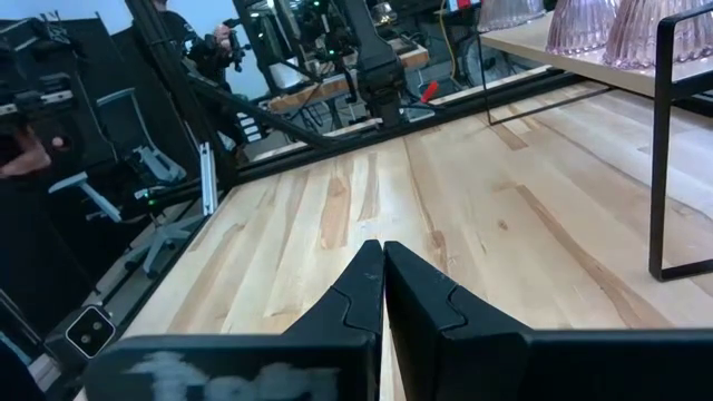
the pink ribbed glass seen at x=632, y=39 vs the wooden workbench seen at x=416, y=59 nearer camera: The pink ribbed glass
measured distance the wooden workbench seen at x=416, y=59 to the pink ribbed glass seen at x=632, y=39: 145.4 cm
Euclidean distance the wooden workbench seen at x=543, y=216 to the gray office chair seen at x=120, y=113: 242.5 cm
